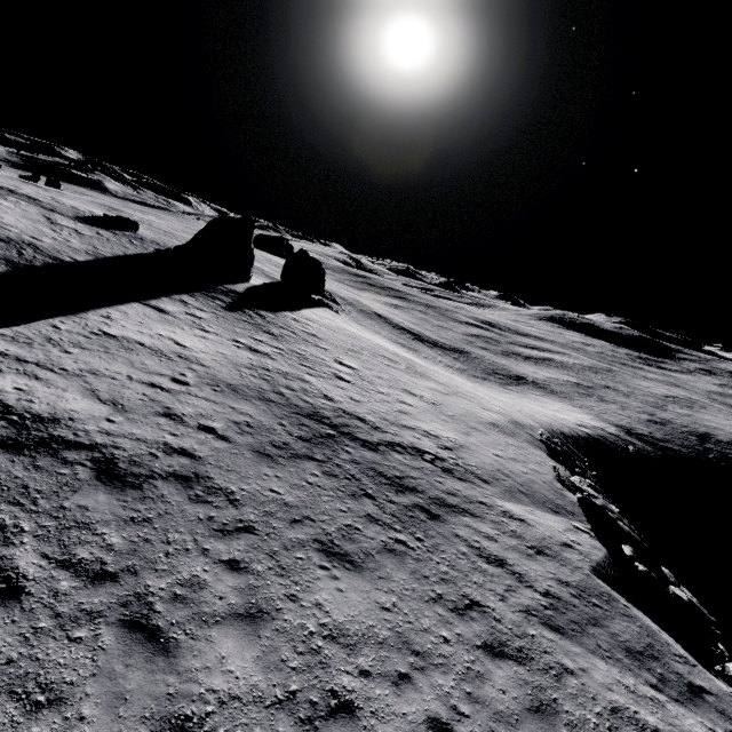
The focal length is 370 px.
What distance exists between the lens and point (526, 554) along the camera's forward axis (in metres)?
11.5

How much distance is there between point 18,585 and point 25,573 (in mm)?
218

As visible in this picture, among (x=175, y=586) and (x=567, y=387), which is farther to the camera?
(x=567, y=387)

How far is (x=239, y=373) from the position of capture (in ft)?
54.7

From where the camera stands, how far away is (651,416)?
2781 inches

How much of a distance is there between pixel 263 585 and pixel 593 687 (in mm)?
7387

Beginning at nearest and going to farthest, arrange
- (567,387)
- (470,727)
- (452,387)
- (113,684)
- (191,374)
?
(113,684) → (470,727) → (191,374) → (452,387) → (567,387)

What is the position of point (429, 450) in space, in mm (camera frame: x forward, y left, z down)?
(16078, -2789, 3693)

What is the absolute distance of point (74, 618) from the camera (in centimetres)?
598

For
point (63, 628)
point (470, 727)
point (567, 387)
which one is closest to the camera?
point (63, 628)

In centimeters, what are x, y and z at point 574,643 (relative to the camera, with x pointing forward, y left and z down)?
(888, -507, 673)

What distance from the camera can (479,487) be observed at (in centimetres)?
1452

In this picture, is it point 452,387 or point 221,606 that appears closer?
point 221,606

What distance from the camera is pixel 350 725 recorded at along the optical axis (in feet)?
19.4

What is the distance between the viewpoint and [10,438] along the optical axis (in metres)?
8.88

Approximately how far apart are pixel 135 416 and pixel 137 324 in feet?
28.9

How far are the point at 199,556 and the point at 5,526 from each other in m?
3.55

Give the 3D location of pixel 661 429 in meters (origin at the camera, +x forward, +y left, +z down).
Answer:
(64.62, -52.20, 11.21)

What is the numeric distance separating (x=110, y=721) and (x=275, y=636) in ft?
8.36

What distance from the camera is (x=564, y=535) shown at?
44.2 ft

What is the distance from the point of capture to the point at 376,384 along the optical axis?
72.5 feet

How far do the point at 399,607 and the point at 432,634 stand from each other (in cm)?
83

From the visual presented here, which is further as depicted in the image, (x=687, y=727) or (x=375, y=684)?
(x=687, y=727)
